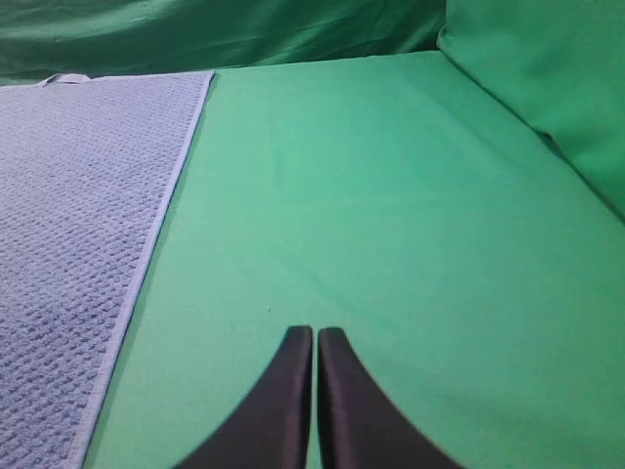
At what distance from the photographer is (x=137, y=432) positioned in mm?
251

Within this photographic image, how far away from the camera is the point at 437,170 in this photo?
426mm

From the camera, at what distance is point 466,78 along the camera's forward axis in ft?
1.91

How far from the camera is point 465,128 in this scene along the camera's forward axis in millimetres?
483

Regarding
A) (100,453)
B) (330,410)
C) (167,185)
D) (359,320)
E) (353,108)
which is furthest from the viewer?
(353,108)

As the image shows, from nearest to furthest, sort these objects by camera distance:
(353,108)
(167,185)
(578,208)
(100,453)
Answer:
(100,453), (578,208), (167,185), (353,108)

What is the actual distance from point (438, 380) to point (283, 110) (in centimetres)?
37.5

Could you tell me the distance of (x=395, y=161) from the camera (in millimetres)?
443

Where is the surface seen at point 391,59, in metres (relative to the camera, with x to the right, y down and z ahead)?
(0.106, -0.220, 0.653)

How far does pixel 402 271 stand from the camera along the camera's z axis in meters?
0.33

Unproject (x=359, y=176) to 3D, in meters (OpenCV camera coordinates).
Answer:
(0.042, -0.041, 0.429)

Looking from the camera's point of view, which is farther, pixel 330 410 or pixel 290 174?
pixel 290 174

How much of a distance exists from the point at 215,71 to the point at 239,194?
30.9cm

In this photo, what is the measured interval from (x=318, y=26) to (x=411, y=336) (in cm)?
50.9

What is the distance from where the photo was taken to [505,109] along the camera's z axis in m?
0.51

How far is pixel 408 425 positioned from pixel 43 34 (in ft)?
2.50

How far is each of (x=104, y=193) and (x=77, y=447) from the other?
0.24m

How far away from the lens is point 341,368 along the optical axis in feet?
0.31

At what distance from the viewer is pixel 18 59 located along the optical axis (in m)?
0.68

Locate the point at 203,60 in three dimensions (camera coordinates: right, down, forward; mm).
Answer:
(-154, -229, 685)

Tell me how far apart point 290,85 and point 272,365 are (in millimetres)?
554

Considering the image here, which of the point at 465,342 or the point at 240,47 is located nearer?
the point at 465,342

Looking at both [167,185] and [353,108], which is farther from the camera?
[353,108]
